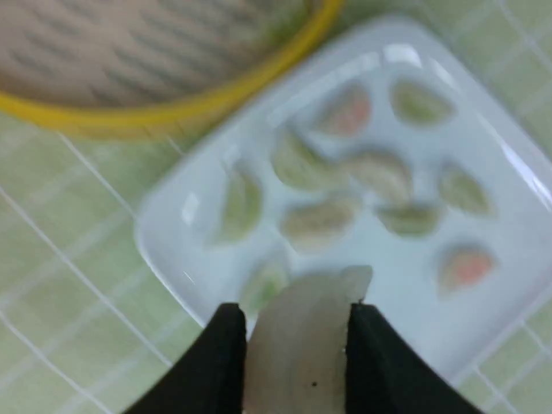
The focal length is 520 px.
What's the as-the-crow-flies distance from the spot at pixel (255, 28) to the spot at pixel (352, 160)?
A: 0.22 metres B: 0.02 metres C: 0.10 metres D: 0.05 metres
-> C
Please compute the straight-line distance between the spot at pixel (200, 157) and the spot at pixel (104, 94).
A: 0.06 metres B: 0.04 metres
-> A
I'd like the distance from the camera to the spot at pixel (310, 148).
A: 0.49 metres B: 0.22 metres C: 0.33 metres
-> C
Can you tell how far the spot at pixel (232, 225) is from the camera?
A: 0.31 metres B: 1.06 metres C: 0.58 metres D: 1.94 metres
-> A
Taking depth into account, what's the distance between the spot at pixel (233, 214) and the spot at pixel (310, 148)?
A: 0.03 metres B: 0.04 metres C: 0.06 metres D: 0.10 metres
-> C
